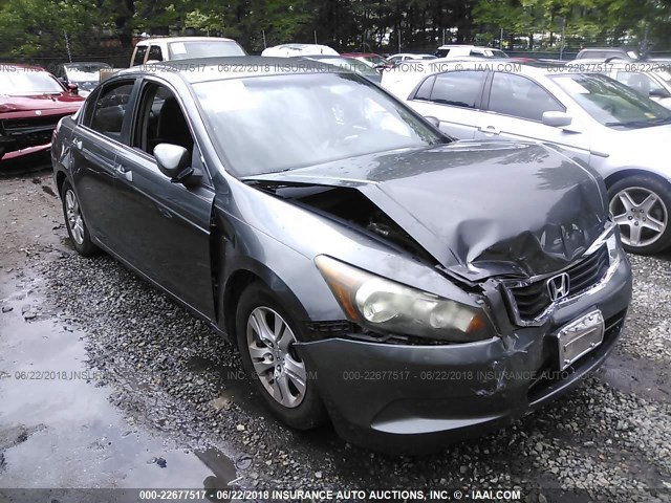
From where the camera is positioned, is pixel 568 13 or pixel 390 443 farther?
pixel 568 13

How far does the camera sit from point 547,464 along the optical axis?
246cm

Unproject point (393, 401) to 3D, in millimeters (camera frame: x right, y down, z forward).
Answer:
(223, 576, 2148)

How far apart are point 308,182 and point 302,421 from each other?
3.62 ft

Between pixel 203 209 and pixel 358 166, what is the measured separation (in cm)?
84

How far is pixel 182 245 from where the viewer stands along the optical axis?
3.17m

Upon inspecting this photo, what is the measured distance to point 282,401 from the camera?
2.70 m

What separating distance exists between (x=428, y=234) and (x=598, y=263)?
92cm

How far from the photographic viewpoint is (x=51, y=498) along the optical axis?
2.45m

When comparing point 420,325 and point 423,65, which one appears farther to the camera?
point 423,65

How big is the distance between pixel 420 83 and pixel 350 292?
5.51m

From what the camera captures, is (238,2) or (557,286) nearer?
(557,286)

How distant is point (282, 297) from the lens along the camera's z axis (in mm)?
2396

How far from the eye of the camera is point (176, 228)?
320cm

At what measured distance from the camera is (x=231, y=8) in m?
28.3

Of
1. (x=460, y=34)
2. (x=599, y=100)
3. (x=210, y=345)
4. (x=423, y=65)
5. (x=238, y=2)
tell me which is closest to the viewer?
(x=210, y=345)

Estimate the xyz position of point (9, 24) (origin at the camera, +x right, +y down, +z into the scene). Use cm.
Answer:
(-1417, -988, 2444)

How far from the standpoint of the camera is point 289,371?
2.60m

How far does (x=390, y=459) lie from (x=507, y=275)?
1001 millimetres

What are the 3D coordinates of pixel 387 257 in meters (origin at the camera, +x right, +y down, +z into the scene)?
(0.21, 0.02, 2.25)

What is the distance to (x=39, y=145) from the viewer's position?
8672 millimetres

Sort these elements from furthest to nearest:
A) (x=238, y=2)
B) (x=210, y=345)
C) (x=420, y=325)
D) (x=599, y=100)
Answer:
(x=238, y=2)
(x=599, y=100)
(x=210, y=345)
(x=420, y=325)

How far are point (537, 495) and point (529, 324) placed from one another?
2.40ft
